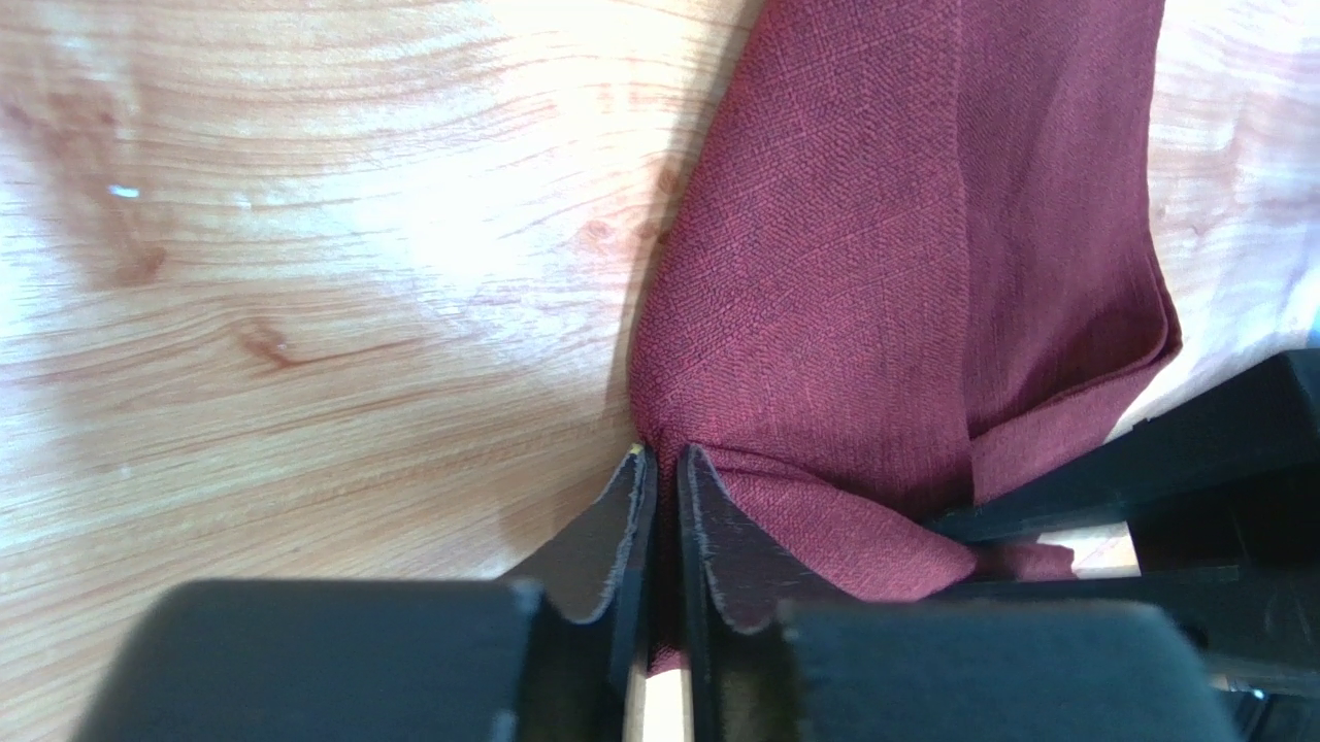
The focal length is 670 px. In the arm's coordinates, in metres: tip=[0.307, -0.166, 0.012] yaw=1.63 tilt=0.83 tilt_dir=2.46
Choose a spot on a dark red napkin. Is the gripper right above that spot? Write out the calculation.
Dark red napkin: at (904, 338)
Spot straight below the gripper: (647, 451)
Offset right in the picture ≈ 0.077 m
Offset up in the picture ≈ 0.018 m
Picture right, in the arm's axes = (cos(yaw), sin(yaw)) = (cos(1.63), sin(1.63)) = (-0.059, 0.998)
Picture up, in the arm's axes = (-sin(yaw), cos(yaw)) = (-0.998, -0.059)
Move = offset right × picture right + offset up × picture up = 0.077 × (-0.059, 0.998) + 0.018 × (-0.998, -0.059) = (-0.023, 0.076) m
Target = tip + move = (0.307, -0.166) + (-0.023, 0.076) = (0.284, -0.090) m
Length of the move = √((-0.023)² + 0.076²) = 0.079 m
Lined up (within 0.02 m)? 0.079 ≥ 0.02, so no
